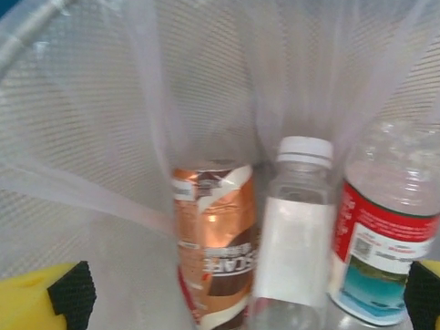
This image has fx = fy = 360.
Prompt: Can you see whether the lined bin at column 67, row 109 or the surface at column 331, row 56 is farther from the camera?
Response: Farther: the surface at column 331, row 56

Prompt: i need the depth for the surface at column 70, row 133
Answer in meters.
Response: I'd estimate 0.163 meters.

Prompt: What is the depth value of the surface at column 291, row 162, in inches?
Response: 9.8 inches from the camera.

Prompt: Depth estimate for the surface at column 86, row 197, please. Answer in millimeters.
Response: 183 millimeters or so.

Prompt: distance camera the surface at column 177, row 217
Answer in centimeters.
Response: Approximately 25.8 centimeters.

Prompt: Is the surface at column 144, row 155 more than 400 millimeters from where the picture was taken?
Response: no

